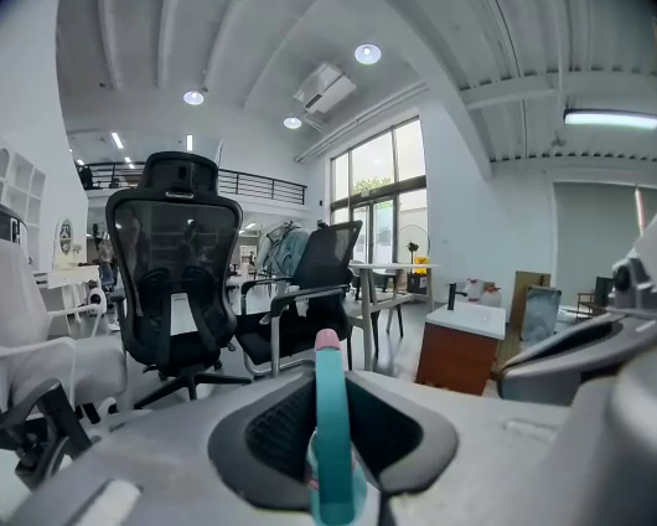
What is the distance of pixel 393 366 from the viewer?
1.261 metres

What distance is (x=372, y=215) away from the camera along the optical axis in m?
4.661

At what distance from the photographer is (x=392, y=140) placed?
156.28 inches

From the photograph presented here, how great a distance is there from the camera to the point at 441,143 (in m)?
3.003

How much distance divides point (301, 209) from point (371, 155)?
2574 mm

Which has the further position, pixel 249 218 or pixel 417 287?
pixel 249 218

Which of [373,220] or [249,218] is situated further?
[249,218]

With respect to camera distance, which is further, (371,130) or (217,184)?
(371,130)

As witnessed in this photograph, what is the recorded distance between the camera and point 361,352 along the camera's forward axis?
1.494m

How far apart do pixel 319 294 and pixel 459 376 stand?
86.0 cm

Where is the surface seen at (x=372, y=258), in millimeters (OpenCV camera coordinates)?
(1123, -116, 4717)

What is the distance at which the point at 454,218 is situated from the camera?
3.004 meters

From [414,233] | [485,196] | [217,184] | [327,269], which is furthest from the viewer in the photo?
[414,233]

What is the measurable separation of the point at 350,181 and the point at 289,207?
1955 millimetres

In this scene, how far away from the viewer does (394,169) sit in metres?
4.005

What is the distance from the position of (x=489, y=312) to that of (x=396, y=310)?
1.580m

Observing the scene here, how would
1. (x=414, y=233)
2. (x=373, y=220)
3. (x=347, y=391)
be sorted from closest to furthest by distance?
(x=347, y=391)
(x=414, y=233)
(x=373, y=220)

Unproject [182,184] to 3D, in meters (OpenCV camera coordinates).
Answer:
(-0.479, -0.271, 0.505)

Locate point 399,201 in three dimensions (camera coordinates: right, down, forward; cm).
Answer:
(162.2, -141.2, 406.5)

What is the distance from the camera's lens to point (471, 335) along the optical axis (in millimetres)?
746

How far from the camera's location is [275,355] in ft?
1.948

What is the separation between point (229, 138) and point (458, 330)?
634.6 centimetres

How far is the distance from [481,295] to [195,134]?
24.185ft
